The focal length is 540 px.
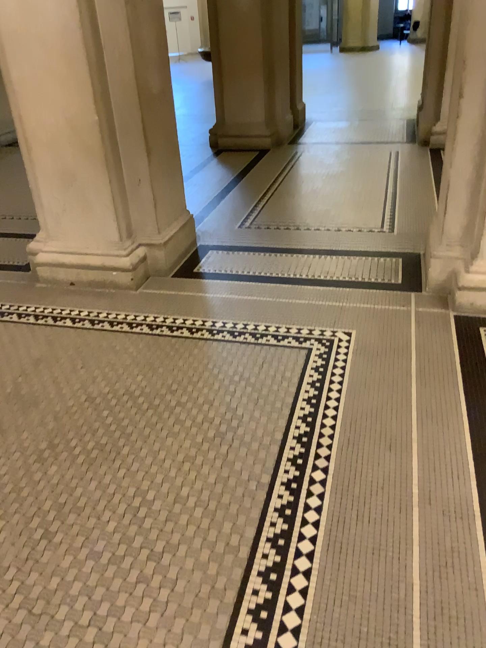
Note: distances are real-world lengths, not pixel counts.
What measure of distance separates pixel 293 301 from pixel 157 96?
153 cm

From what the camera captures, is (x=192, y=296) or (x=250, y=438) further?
(x=192, y=296)

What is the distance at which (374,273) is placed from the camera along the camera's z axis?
11.4 ft

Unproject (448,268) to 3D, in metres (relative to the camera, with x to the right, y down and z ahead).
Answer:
(1.20, -0.28, 3.12)

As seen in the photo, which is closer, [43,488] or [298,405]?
[43,488]

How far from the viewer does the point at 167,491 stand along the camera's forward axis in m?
1.98

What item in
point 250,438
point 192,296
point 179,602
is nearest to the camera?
point 179,602

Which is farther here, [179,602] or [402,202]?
[402,202]

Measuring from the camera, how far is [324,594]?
1.60m

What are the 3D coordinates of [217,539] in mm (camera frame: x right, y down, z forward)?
(-80, 736, 1781)

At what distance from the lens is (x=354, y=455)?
2.07m

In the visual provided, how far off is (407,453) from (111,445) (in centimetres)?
118

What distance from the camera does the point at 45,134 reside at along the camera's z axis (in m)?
3.23

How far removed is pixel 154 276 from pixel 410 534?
2.40 meters

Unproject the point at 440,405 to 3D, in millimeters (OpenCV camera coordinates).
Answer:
(853, 378, 2311)

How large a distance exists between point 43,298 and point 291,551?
2.39m

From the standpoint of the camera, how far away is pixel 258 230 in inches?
169

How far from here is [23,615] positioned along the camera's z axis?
160 cm

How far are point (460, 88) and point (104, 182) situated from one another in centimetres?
206

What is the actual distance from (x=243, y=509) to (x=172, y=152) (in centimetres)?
261

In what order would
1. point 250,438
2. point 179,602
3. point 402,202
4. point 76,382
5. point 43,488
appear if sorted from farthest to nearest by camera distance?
point 402,202
point 76,382
point 250,438
point 43,488
point 179,602

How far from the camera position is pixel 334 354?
8.82 feet

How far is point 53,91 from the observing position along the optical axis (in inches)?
121
